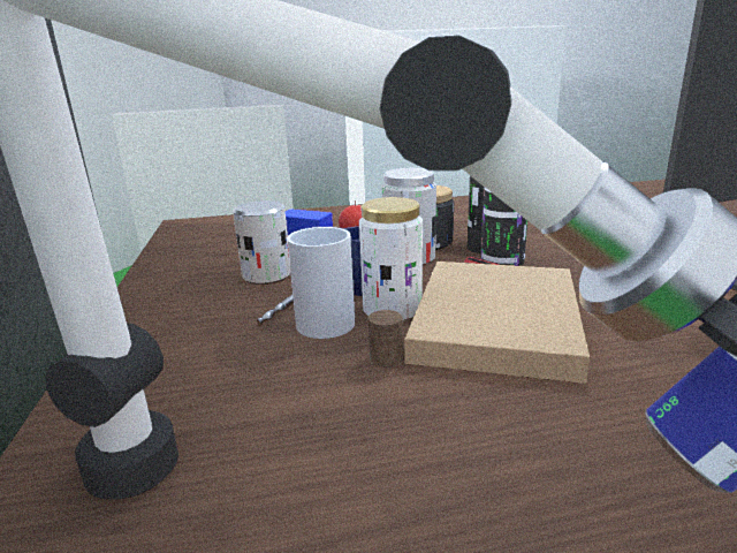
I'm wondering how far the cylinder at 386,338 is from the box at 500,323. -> Roughly 13cm.
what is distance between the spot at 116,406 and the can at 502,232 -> Roughly 57cm.
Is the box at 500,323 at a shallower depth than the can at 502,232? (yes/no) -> Yes.
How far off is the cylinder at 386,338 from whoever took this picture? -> Roughly 53cm.
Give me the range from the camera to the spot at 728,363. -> Roughly 26cm.
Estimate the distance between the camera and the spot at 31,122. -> Roughly 30cm.
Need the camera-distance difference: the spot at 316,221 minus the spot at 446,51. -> Roughly 66cm.
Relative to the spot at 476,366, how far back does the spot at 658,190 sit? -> Roughly 68cm.
